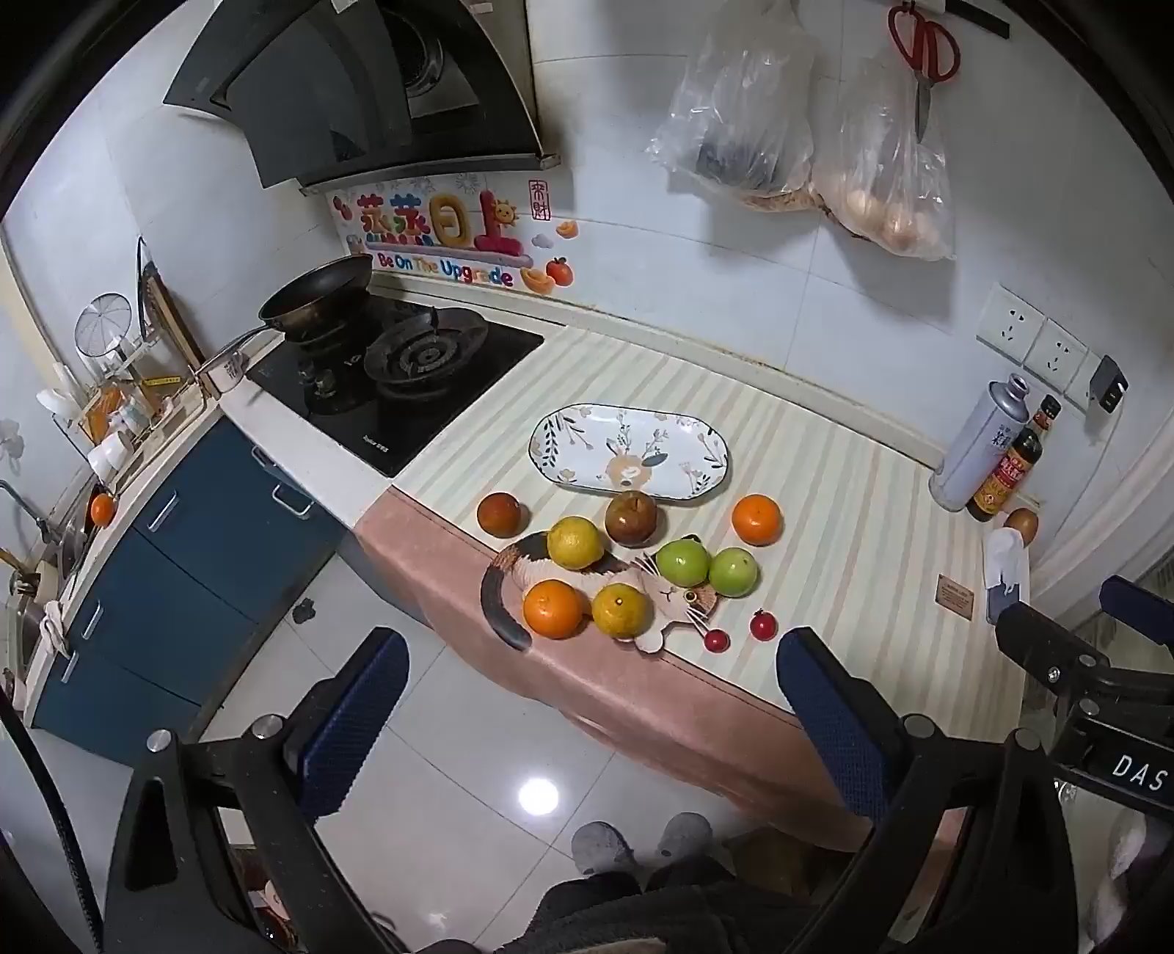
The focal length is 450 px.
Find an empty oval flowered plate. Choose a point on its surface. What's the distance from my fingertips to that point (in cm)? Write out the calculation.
Where the fingertips would meet: pixel (589, 616), depth ~ 13.1 cm
Empty oval flowered plate: pixel (630, 452), depth ~ 64.2 cm
Forward = object depth - fingertip depth = 64.2 - 13.1 = 51.1 cm
Right of the fingertips ~ 5.8 cm
Down from the fingertips ~ -10.2 cm
Total distance = sqrt(forward**2 + right**2 + down**2) = sqrt(51.1**2 + 5.8**2 + (-10.2)**2) = 52.4 cm
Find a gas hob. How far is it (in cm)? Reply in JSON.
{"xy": [396, 366], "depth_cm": 78.1}
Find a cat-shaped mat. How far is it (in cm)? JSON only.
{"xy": [660, 599], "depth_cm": 51.5}
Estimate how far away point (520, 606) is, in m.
0.518
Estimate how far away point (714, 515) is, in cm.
58.0
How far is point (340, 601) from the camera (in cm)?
136.9
